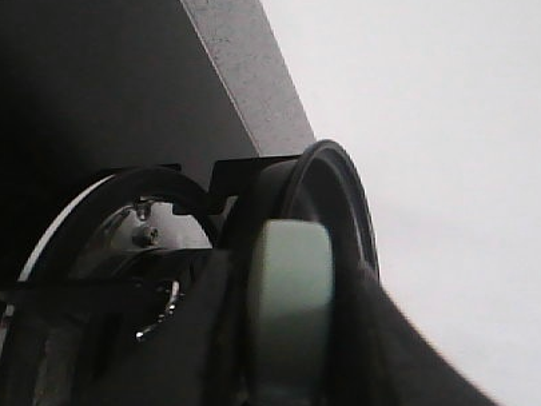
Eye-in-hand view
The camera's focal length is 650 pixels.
Depth reading at the spot at 114,401?
Answer: In this image, the depth of the spot at 114,401 is roughly 68 mm.
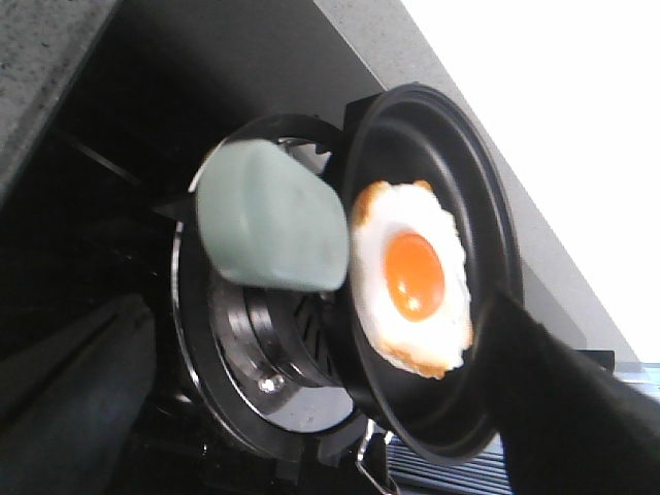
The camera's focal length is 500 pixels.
Depth reading at the spot at 158,264?
Answer: In this image, the depth of the spot at 158,264 is roughly 210 mm.
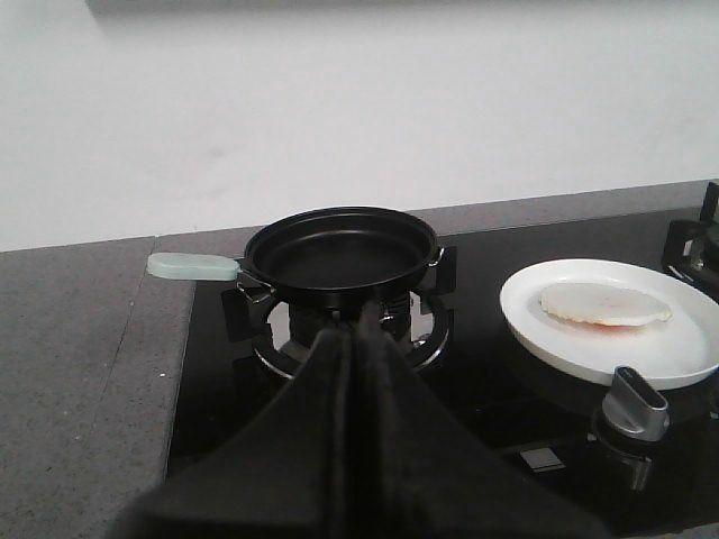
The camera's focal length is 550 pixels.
Depth reading at the spot at 679,419?
Answer: In this image, the depth of the spot at 679,419 is roughly 393 mm.
